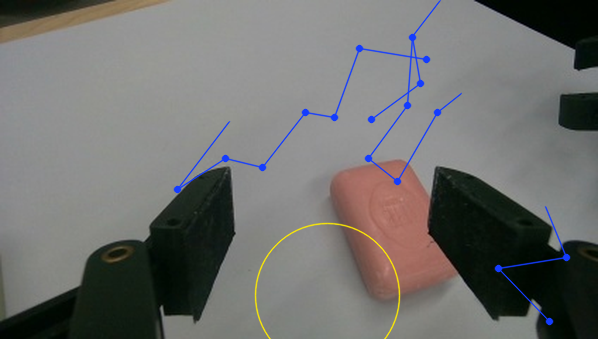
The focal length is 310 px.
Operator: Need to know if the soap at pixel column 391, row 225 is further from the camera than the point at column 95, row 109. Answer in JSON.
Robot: {"answer": false}
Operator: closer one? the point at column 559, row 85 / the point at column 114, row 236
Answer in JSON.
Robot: {"answer": "point at column 114, row 236"}
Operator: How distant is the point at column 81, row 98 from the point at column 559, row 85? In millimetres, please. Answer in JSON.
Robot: {"answer_mm": 436}
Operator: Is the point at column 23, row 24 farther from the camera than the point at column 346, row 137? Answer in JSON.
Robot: {"answer": true}
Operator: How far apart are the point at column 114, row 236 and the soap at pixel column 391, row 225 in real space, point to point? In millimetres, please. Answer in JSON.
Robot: {"answer_mm": 163}
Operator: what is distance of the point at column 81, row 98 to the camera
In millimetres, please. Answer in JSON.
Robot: {"answer_mm": 249}
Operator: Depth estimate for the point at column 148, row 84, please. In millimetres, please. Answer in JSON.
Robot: {"answer_mm": 263}
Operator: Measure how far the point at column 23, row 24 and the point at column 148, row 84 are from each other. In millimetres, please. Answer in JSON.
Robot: {"answer_mm": 166}
